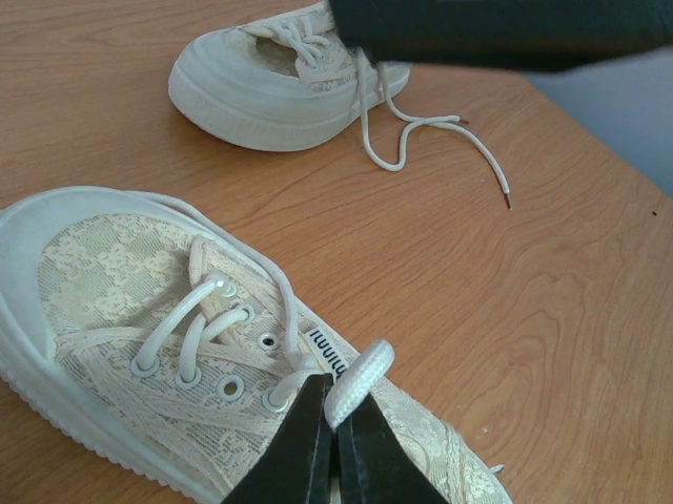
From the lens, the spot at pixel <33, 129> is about 0.237 m away.
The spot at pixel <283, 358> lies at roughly 0.151 m from the camera.
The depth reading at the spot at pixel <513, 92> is 0.517 m.
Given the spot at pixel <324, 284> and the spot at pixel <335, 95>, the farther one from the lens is the spot at pixel <335, 95>.
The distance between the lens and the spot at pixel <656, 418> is 0.279 m.
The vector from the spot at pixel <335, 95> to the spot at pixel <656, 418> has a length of 0.317 m.
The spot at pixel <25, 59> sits 0.265 m from the camera.
